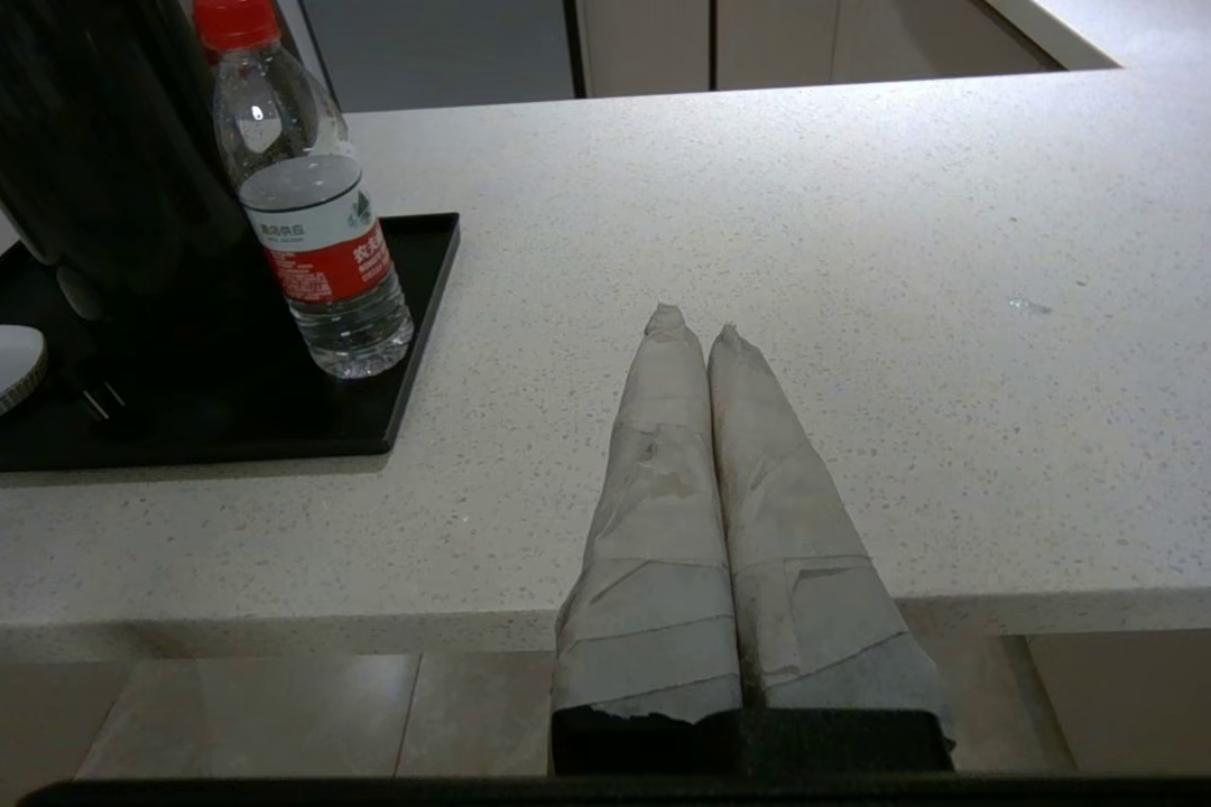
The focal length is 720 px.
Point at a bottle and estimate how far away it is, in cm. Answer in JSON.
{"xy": [287, 152], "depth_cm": 34.5}
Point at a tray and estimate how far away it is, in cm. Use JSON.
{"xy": [277, 413], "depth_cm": 40.7}
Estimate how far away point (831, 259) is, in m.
0.495
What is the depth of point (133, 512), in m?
0.362
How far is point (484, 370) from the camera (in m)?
0.429
